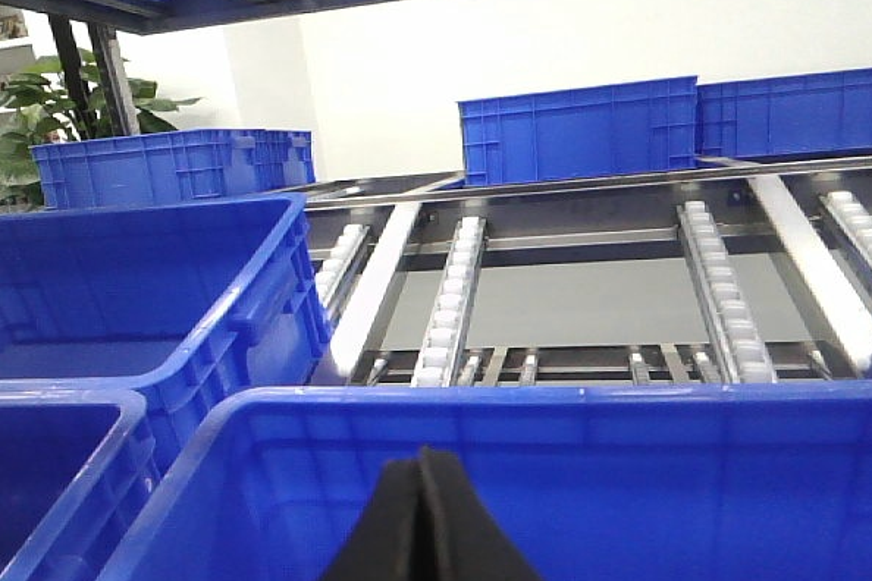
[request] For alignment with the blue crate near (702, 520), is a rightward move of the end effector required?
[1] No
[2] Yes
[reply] 2
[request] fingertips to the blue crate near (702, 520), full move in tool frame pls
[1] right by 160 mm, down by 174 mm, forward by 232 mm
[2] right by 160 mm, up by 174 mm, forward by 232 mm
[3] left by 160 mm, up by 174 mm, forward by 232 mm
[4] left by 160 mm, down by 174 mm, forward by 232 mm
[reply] 1
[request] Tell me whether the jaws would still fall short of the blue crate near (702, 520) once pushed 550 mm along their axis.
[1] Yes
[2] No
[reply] 2
